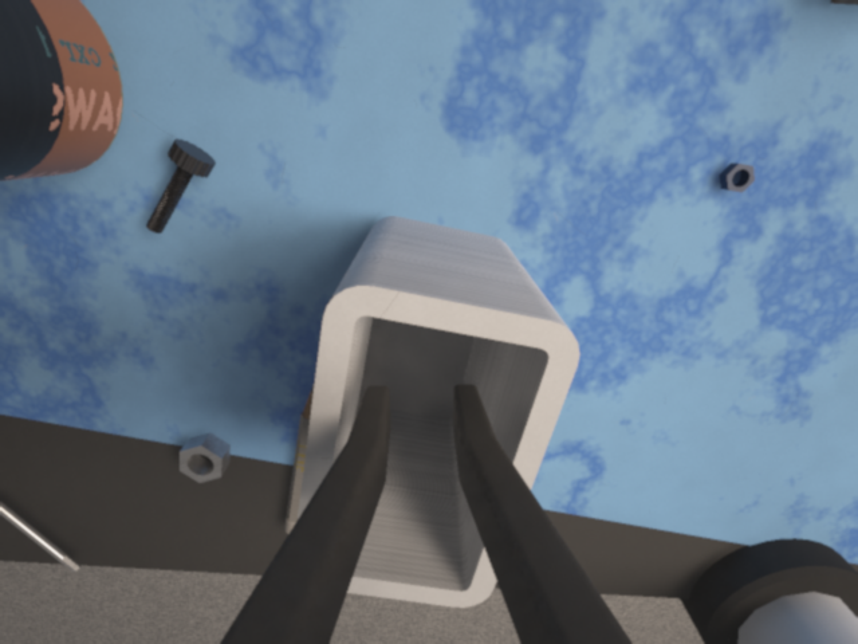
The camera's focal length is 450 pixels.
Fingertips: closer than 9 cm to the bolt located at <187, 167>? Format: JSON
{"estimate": false}

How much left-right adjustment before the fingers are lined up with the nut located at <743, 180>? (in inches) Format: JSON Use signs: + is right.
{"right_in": 4.8}

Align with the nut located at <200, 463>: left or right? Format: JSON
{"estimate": "left"}

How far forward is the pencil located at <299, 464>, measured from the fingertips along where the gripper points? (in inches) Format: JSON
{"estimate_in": 2.7}

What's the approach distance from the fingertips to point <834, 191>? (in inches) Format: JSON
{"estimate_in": 3.0}

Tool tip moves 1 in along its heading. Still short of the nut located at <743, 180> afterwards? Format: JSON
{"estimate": true}

